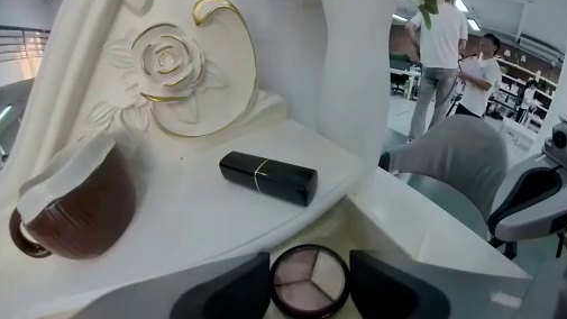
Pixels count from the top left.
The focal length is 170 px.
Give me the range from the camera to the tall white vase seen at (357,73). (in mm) 150 mm from the camera.
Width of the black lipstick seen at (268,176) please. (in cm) I'd say 2.4 cm.
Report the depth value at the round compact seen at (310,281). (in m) It's 0.085 m away.
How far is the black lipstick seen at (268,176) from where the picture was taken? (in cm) I'd say 10.8 cm.
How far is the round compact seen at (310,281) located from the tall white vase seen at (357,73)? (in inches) It comes to 7.0 in.
